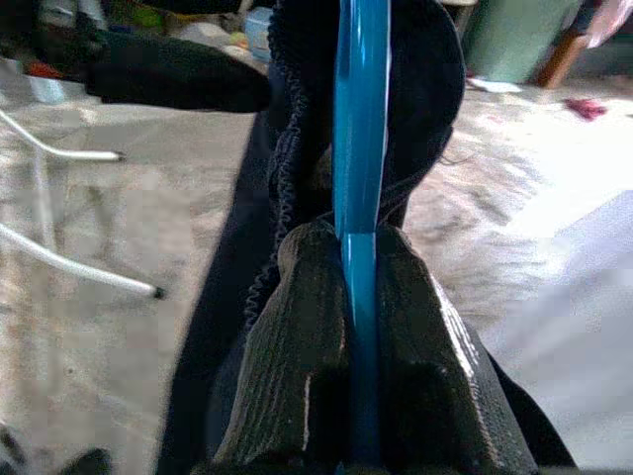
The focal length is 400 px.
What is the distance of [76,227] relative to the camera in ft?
3.486

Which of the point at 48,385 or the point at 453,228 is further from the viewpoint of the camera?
the point at 453,228

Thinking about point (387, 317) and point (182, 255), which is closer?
point (387, 317)

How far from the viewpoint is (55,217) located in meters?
1.073

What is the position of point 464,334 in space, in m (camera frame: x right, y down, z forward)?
(0.023, 0.015, 0.061)

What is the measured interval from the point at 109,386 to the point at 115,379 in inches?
0.64

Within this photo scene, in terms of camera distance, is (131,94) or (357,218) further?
(131,94)

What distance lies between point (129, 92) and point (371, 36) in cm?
14.1

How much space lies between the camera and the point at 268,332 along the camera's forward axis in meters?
0.061

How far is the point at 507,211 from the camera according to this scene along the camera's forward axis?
55.59 inches

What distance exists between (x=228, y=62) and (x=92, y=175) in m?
1.195

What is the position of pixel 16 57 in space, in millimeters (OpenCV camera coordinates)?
(-111, -65, 150)

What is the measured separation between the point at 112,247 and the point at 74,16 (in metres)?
0.989

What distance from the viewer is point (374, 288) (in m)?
0.070

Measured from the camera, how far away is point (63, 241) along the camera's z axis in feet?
3.360

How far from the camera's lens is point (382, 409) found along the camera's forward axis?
6.2cm

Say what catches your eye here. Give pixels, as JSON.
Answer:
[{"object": "blue hanger", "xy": [361, 119]}]

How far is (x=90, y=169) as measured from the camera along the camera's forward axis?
1.217m
